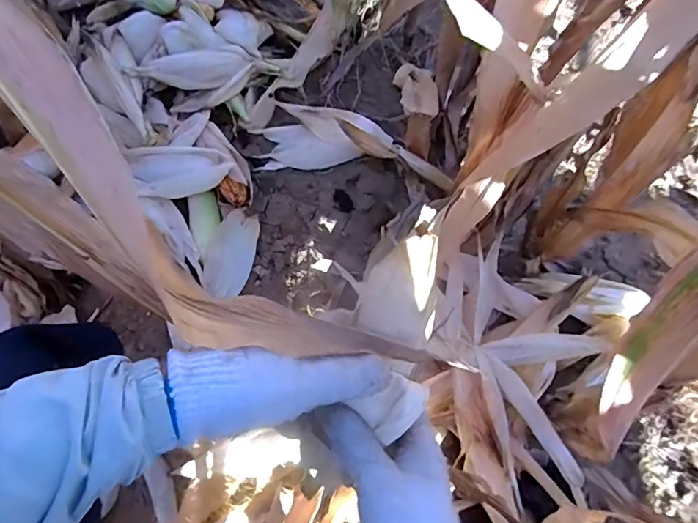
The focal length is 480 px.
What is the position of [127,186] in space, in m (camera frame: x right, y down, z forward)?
(-0.399, -0.135, 0.828)

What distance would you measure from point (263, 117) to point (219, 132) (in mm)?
102

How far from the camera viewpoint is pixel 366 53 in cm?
105.5

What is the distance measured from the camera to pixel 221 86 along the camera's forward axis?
996 millimetres

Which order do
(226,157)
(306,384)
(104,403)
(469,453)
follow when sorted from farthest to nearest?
(226,157), (469,453), (306,384), (104,403)

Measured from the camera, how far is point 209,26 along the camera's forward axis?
3.274 feet

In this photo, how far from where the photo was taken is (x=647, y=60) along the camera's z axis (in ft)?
1.323

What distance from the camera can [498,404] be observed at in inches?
25.97

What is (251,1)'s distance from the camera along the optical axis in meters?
1.077

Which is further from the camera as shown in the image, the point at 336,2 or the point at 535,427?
the point at 336,2

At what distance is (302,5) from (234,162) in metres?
0.500

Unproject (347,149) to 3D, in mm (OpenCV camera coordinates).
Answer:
(-4, -223, 946)

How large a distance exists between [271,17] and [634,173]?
844mm

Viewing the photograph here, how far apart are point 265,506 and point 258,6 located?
1024mm

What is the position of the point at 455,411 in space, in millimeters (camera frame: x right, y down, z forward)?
(144, 205, 663)

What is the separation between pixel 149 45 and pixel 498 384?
3.082 feet

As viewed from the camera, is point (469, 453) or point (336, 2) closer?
point (469, 453)

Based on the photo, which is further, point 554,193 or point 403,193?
point 403,193

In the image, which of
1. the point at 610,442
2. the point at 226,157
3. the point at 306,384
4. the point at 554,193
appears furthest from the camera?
the point at 226,157

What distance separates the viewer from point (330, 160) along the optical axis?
3.084 feet

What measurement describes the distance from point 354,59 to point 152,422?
0.956 metres

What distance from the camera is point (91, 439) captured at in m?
0.263

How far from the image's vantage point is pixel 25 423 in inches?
10.01
